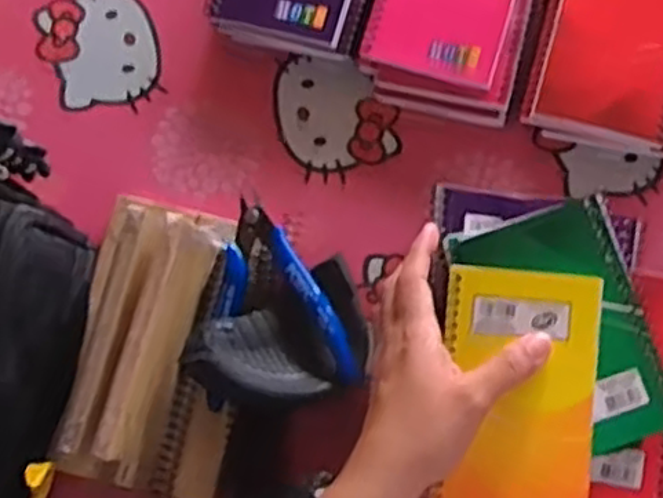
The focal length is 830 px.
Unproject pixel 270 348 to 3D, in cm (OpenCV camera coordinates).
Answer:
(-3.1, 5.6, 47.0)

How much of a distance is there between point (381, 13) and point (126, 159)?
18.0cm

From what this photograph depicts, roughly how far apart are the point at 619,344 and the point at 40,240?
0.984ft

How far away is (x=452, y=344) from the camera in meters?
0.434

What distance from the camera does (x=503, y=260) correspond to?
1.454 feet

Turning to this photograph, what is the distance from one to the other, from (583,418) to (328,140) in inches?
9.02

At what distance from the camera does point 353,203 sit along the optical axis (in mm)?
510

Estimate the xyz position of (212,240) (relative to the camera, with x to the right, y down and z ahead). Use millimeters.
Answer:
(-65, -4, 498)

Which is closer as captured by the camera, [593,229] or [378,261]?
[593,229]

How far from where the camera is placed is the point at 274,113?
531 millimetres

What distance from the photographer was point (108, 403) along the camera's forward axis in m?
0.423

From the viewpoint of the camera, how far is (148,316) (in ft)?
1.422

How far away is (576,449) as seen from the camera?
0.409m

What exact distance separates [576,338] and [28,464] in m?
0.291

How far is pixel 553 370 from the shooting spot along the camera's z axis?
420 millimetres

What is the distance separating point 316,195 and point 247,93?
82 millimetres

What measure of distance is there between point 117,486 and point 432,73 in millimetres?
299

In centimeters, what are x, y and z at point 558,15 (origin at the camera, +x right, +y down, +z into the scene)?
(14.3, -14.4, 50.7)

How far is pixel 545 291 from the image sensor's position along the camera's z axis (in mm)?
430

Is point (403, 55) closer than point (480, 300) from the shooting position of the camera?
No
